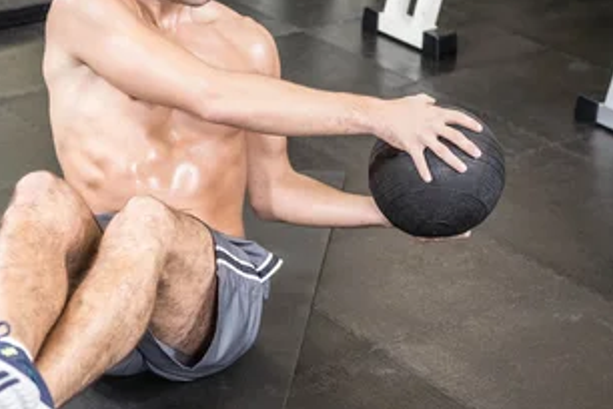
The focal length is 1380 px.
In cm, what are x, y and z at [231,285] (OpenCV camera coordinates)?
(-12, 13, 229)

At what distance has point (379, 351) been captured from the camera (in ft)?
9.17

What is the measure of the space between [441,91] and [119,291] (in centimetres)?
237

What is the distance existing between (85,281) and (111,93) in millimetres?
400

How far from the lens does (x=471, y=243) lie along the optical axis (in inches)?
129

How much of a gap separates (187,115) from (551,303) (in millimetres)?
1079

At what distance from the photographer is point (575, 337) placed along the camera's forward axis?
2897 mm

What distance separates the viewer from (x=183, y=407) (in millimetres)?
2339

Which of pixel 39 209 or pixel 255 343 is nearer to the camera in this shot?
pixel 39 209

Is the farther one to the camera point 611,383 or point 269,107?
point 611,383

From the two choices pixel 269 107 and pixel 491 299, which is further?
pixel 491 299

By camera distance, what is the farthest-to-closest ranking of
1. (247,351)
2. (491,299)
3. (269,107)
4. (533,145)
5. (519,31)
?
1. (519,31)
2. (533,145)
3. (491,299)
4. (247,351)
5. (269,107)

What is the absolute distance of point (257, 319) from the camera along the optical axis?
2390 mm

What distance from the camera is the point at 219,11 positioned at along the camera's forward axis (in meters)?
2.40

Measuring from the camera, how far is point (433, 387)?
2.68 meters

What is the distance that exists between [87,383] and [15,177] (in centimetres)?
162

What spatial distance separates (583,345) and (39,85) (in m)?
1.94

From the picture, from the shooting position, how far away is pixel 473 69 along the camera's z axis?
4.40 metres

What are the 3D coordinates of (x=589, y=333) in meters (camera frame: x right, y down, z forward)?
(0.59, 0.27, 2.92)

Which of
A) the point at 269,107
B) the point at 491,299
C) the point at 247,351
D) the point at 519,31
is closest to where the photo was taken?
the point at 269,107

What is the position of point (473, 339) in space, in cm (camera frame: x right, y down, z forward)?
(34, 28, 287)

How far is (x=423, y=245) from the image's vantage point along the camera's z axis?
326cm

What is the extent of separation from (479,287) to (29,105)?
153 cm
